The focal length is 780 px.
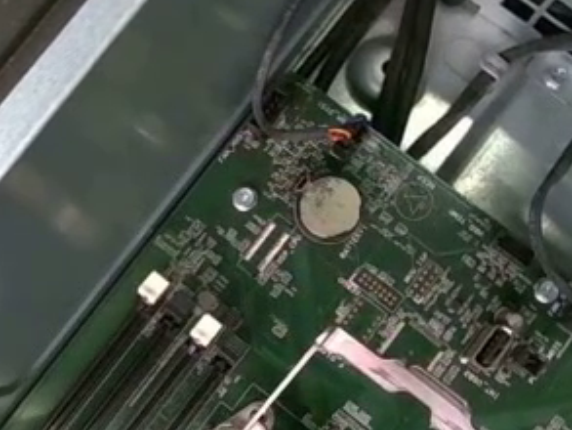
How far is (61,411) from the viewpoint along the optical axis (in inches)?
9.51

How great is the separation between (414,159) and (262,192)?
0.055m

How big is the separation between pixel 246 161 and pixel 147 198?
0.042 m

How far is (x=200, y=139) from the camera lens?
23.6cm

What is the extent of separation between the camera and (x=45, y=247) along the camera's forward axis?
173mm

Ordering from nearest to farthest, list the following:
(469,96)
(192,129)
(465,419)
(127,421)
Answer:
(465,419) → (192,129) → (127,421) → (469,96)

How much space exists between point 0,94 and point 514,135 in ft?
0.672

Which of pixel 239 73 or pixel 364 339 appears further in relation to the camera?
pixel 364 339

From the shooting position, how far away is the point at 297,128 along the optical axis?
0.839 ft

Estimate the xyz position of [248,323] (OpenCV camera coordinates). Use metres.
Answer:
(-0.012, 0.035, 0.248)

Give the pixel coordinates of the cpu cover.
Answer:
(407, 384)

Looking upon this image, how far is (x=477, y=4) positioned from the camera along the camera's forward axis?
277 millimetres

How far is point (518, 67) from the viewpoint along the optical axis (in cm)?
27.4

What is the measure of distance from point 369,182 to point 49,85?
6.33 inches

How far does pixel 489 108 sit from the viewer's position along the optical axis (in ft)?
0.897

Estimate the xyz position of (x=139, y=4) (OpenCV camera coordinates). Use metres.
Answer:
(-0.020, -0.029, 0.106)

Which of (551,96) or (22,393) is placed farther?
(551,96)

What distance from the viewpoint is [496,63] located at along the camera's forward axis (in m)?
0.273
